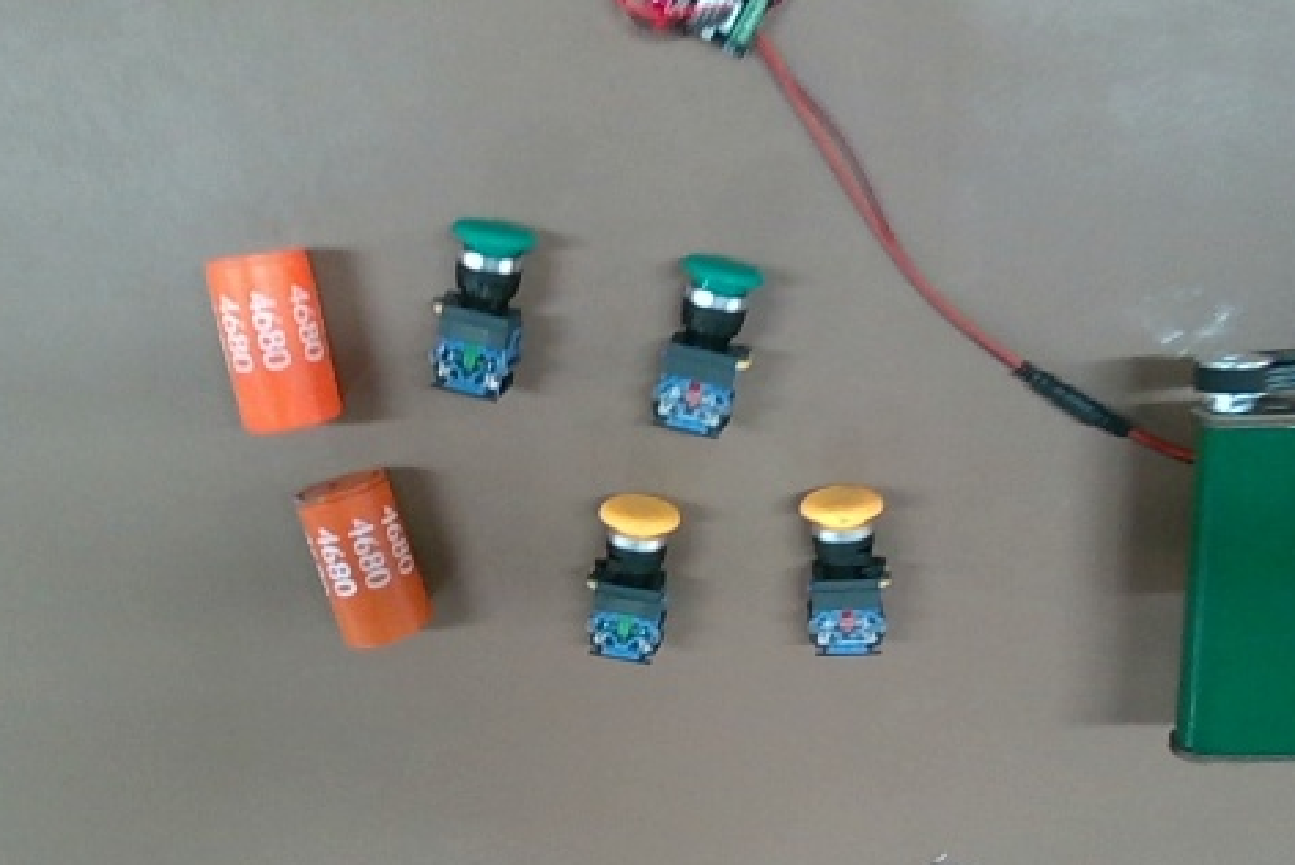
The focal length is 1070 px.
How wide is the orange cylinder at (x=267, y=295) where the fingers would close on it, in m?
0.045 meters.

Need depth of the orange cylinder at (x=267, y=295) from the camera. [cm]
47.9 centimeters.

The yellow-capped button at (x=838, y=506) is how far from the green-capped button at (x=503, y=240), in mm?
195 millimeters.

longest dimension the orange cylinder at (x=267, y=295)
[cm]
7.9 centimeters.

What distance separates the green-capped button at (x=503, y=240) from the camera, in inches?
18.6 inches.

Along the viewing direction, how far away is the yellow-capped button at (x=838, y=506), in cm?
50.0 centimeters.

